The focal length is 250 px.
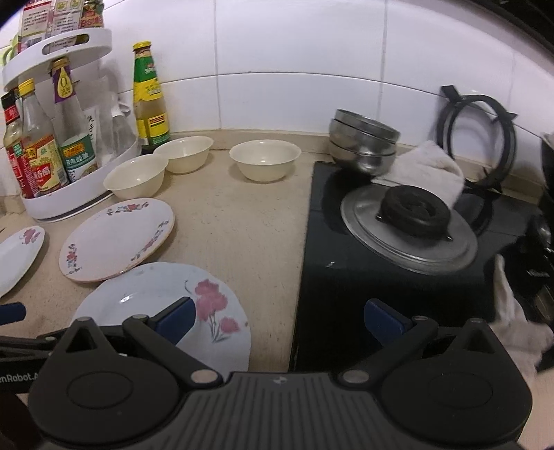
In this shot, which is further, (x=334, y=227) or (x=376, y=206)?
(x=376, y=206)

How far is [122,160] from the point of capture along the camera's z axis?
389mm

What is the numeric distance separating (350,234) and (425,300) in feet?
0.384

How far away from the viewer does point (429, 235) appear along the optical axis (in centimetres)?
27.5

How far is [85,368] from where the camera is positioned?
4.7 centimetres

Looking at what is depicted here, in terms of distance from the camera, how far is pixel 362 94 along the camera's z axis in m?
0.427

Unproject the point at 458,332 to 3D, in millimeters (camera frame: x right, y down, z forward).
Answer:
(64, 32, 71)

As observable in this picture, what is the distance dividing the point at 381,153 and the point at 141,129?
454mm

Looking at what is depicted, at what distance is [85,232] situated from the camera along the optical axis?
0.293 metres

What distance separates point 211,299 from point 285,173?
254 millimetres

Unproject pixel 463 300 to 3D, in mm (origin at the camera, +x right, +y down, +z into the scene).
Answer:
(191, 62, 213)

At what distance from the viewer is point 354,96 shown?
0.432 meters

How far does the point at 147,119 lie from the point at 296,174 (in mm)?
320

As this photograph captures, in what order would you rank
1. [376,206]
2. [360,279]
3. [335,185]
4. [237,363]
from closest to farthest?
1. [237,363]
2. [360,279]
3. [376,206]
4. [335,185]

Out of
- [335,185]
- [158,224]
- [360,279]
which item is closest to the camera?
[360,279]

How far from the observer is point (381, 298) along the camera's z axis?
22.3 centimetres

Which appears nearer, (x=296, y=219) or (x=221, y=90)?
(x=296, y=219)

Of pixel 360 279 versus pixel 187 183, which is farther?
pixel 187 183

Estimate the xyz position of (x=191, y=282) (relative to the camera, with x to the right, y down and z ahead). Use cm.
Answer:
(-8.0, 3.9, 22.8)

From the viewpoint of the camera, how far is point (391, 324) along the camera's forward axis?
0.324 feet

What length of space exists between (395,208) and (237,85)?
0.385 metres

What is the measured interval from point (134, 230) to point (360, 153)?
33.8 centimetres

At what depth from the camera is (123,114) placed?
447mm
